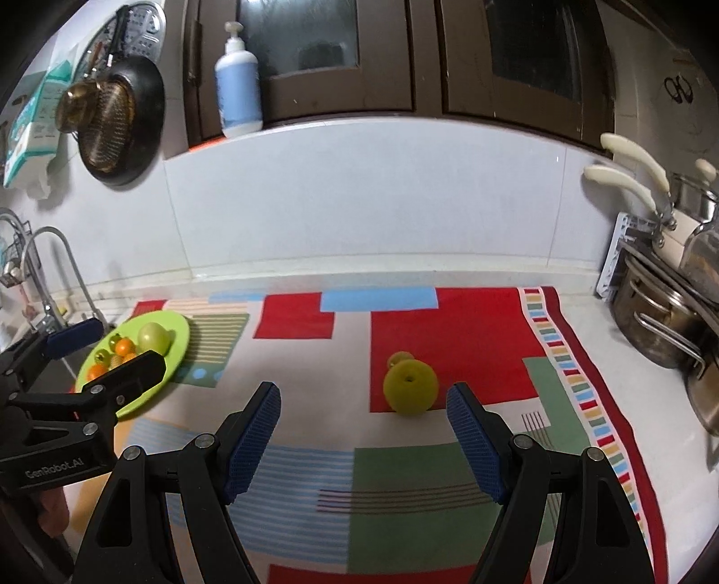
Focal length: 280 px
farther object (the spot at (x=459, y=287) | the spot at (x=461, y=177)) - the spot at (x=459, y=287)
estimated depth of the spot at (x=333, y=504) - 17cm
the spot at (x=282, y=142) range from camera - 30cm
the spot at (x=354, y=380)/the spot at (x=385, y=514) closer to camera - the spot at (x=385, y=514)
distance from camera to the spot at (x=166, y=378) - 26cm
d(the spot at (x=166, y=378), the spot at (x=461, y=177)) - 44cm
